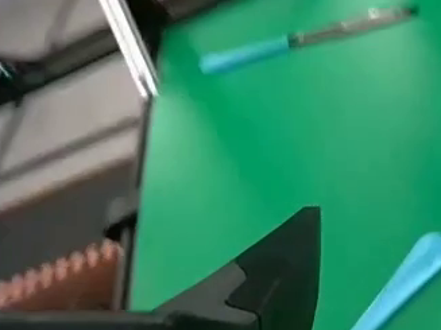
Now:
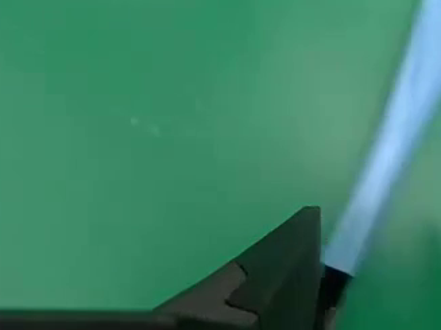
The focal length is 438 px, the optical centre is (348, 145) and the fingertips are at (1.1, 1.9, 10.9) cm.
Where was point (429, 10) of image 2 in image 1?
[414, 251]
